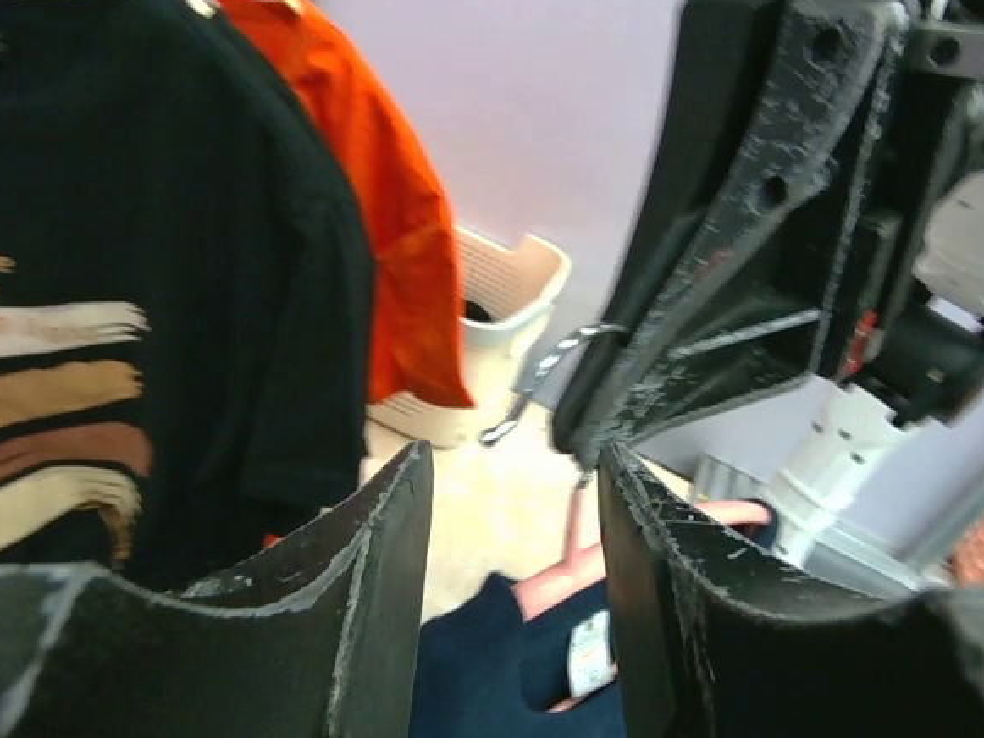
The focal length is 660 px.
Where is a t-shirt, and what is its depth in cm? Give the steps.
Position in the image: (363, 126)
Edge pixels: (274, 1), (458, 406)
Size in the image = √((458 − 274)² + (406 − 1)²) = 445 px
True size ≈ 28.2 cm
Distance = focal length × true size / size in the image = 660 × 28.2 / 445 = 41.8 cm
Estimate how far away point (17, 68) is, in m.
0.336
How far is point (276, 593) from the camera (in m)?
0.067
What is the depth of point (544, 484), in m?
0.808
